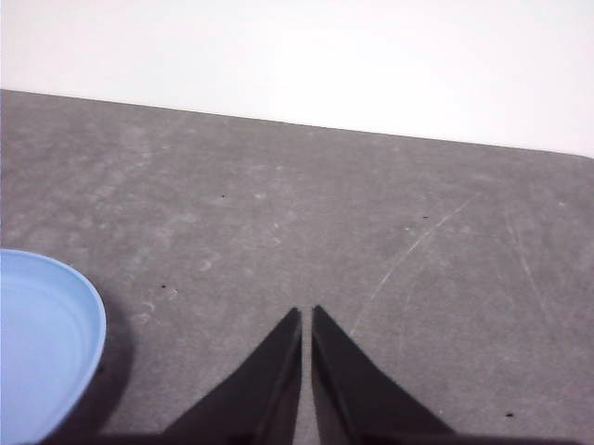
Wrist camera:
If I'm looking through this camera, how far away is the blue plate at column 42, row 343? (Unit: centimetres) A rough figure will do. 26 cm
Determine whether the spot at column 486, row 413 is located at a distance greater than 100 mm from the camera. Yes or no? Yes
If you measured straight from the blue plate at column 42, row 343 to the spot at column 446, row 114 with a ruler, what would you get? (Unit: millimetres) 642 mm
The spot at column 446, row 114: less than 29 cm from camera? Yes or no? No
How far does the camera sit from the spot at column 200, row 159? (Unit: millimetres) 536 mm
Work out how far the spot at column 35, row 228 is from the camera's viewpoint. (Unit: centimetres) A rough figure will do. 37 cm
